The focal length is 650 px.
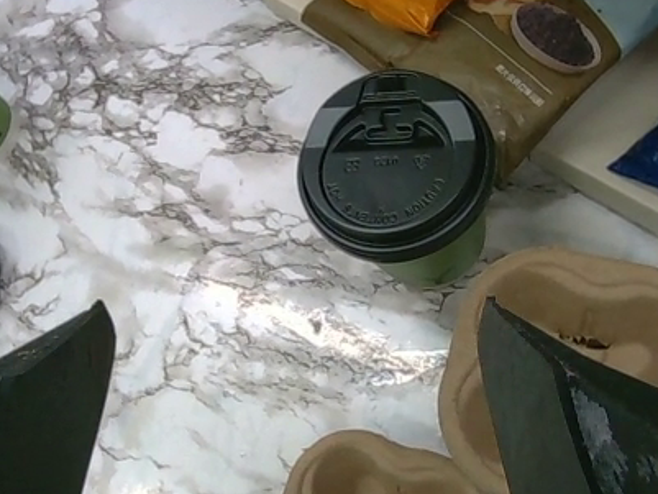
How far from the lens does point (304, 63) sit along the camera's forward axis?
0.460 meters

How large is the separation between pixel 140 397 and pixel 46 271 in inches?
5.19

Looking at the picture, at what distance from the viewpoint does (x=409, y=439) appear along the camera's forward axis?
0.354 meters

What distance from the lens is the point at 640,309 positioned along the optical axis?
0.879 feet

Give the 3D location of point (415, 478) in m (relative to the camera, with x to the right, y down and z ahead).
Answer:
(0.041, 0.110, 0.308)

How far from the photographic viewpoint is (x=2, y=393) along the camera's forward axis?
99 millimetres

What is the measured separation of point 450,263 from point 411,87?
91 mm

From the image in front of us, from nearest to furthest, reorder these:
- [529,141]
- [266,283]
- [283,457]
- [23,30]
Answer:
[529,141]
[283,457]
[266,283]
[23,30]

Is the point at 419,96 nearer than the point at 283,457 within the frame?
Yes

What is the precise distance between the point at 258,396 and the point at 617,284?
21.7 cm

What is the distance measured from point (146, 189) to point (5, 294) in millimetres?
135

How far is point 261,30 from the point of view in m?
0.484

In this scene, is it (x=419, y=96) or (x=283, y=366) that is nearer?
(x=419, y=96)

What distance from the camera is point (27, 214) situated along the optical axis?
0.497 metres

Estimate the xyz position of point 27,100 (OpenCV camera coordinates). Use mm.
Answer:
(-256, -124, 539)

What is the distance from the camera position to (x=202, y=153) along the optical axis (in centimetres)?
46.2

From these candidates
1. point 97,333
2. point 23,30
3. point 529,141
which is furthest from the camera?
point 23,30

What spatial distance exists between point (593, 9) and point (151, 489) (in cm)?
36.9

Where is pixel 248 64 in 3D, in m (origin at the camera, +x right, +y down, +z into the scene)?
(-0.060, -0.135, 0.477)

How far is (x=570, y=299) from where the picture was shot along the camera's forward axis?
0.279m

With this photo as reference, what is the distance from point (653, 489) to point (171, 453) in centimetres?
36.2

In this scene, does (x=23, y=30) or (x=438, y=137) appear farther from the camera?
(x=23, y=30)

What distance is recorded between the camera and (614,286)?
0.267 metres
